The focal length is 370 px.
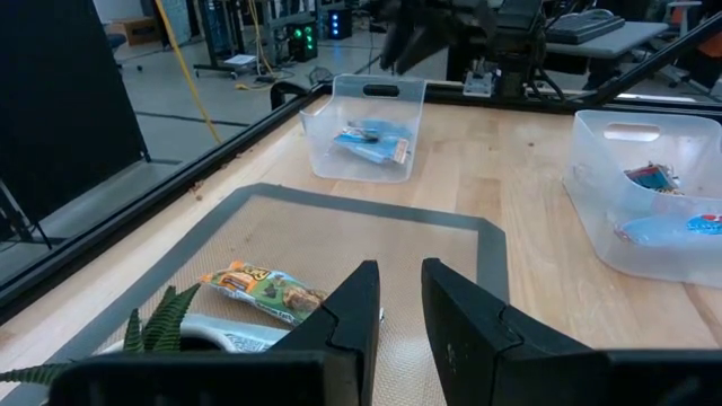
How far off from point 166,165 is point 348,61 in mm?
2928

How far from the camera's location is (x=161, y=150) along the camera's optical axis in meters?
2.548

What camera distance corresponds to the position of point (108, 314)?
0.893 ft

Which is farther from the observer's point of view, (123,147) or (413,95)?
(123,147)

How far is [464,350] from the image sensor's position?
0.241 ft

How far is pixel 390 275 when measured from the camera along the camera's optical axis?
0.307 m

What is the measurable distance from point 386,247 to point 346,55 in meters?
4.933

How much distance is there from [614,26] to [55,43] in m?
2.374

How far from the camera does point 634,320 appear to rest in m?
0.266

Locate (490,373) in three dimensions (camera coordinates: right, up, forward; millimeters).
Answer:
(22, -29, 62)

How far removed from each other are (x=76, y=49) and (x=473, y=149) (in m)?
2.271

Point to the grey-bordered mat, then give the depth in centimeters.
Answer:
[339, 226], 36.9 centimeters

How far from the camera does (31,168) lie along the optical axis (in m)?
1.701

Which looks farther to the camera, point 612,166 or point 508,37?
point 508,37

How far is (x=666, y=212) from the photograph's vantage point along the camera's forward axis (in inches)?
10.72

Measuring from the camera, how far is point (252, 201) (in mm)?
408

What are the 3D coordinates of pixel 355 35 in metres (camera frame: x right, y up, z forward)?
(-0.127, 2.653, 5.637)

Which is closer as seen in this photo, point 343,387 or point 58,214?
point 343,387
